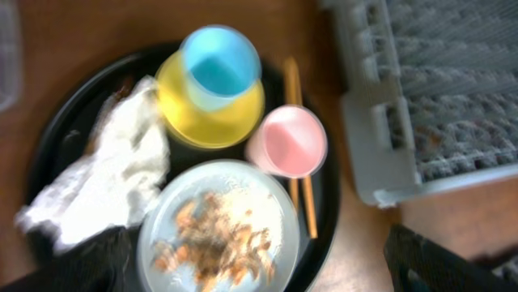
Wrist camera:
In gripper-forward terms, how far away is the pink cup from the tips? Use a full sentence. The approach depth from the fingertips to the pink cup is about 225 millimeters.
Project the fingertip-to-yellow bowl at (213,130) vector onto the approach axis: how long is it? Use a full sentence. In the gripper's forward direction, the gap from the tips to the yellow bowl measures 219 millimeters.
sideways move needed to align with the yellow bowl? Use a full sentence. The off-center distance of the yellow bowl from the gripper centerline is 55 millimeters left.
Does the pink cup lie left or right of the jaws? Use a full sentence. Relative to the end effector, the pink cup falls on the right.
